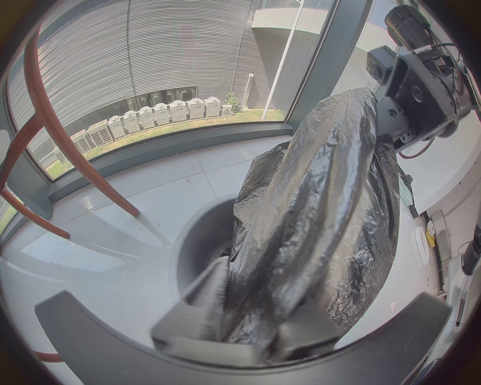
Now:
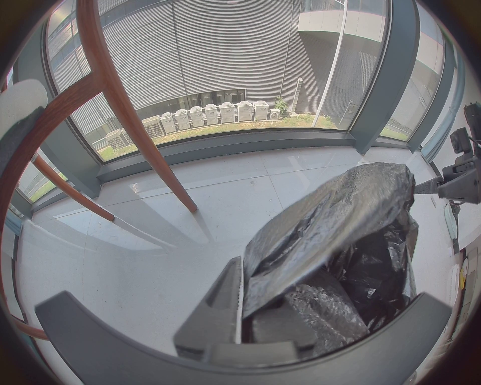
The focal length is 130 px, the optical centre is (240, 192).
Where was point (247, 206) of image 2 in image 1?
[184, 203]
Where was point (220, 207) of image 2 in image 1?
[159, 208]
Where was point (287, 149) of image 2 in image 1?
[223, 145]
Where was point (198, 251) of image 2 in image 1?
[144, 252]
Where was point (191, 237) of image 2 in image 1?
[136, 240]
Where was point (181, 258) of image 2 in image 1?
[131, 261]
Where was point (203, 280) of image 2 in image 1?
[153, 277]
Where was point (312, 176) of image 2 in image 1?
[246, 167]
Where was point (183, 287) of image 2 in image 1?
[138, 287]
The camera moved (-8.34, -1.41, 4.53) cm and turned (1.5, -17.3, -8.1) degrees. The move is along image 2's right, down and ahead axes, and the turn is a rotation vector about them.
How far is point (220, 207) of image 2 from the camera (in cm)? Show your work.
Match in image 1: (159, 208)
Lens distortion: too large to triangulate
Depth ≈ 41.1 cm
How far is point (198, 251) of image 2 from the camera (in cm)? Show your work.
Match in image 1: (144, 252)
Lens distortion: too large to triangulate
Depth ≈ 33.5 cm
